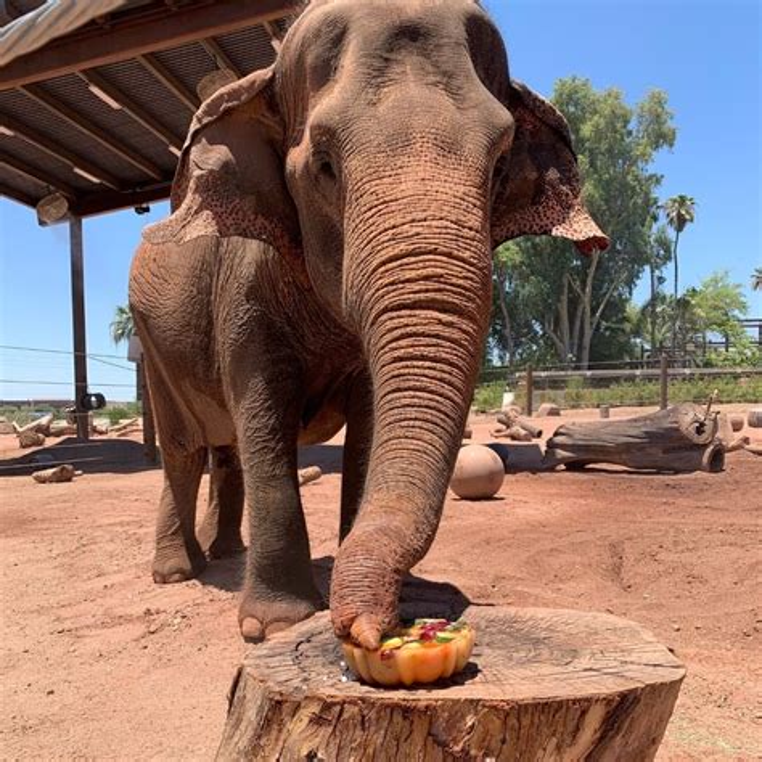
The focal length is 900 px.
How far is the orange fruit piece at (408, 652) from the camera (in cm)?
194.9
